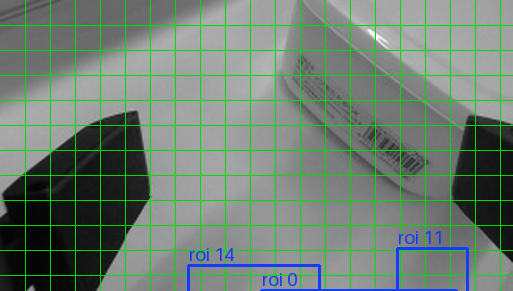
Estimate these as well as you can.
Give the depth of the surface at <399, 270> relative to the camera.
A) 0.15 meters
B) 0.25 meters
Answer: A
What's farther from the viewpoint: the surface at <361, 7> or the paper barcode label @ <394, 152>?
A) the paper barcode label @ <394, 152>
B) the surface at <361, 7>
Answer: A
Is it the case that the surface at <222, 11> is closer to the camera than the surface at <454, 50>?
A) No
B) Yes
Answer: A
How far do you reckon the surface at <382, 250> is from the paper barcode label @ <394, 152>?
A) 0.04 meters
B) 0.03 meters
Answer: A
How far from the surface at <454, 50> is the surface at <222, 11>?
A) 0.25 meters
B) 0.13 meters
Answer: B
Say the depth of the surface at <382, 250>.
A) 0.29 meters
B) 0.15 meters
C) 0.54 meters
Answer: B
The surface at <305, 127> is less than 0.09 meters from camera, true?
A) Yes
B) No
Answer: B
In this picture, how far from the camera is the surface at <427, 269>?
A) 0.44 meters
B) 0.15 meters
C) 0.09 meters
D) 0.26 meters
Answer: B
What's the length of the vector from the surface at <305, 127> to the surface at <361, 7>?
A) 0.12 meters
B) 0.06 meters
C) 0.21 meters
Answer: B
